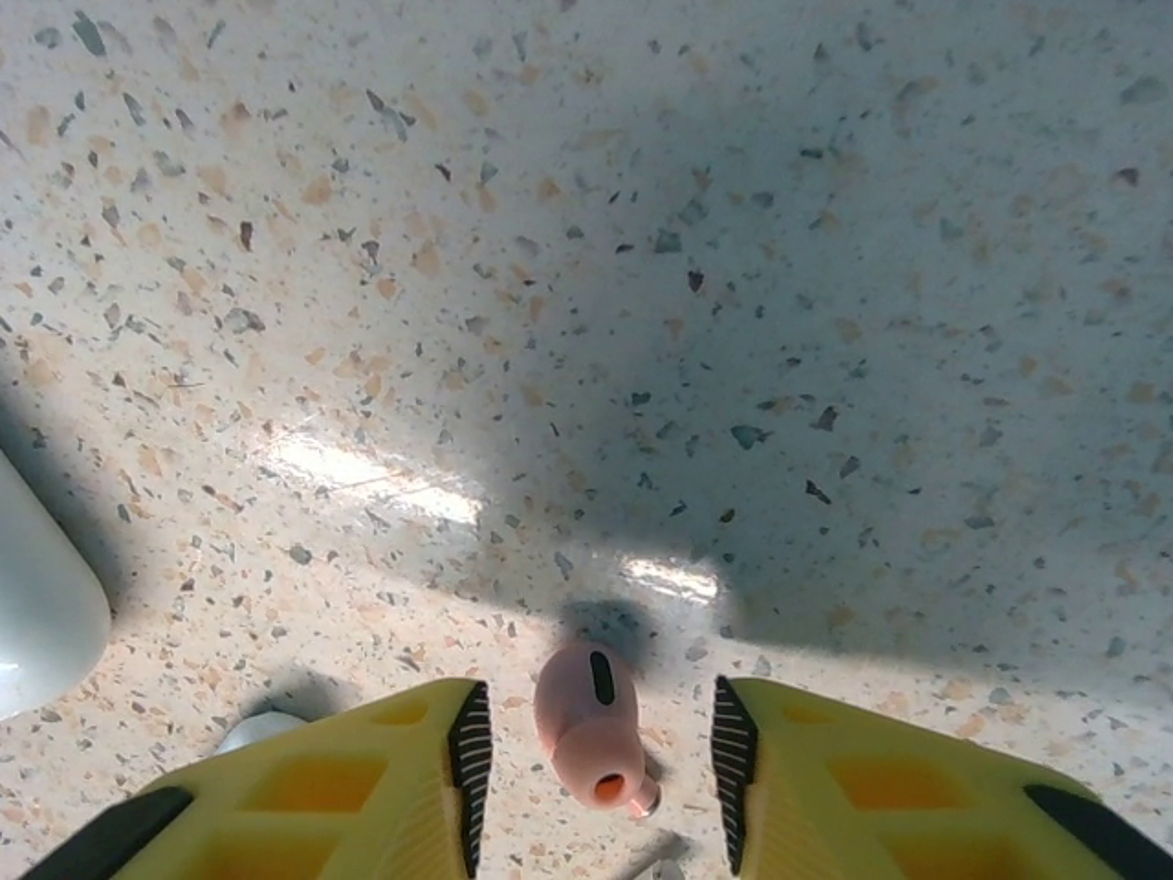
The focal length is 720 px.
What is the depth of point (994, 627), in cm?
9.6
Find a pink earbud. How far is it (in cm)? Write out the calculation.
Position in the image: (583, 701)
Opposite edges: (570, 643), (610, 807)
Size in pixels = sqrt((610 - 570)^2 + (807 - 643)^2) = 169 px
Real size ≈ 2.3 cm
Distance = focal length * real size / size in pixels = 720 * 2.3 / 169 = 9.8 cm
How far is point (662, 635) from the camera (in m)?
0.106
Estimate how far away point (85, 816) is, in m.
0.143
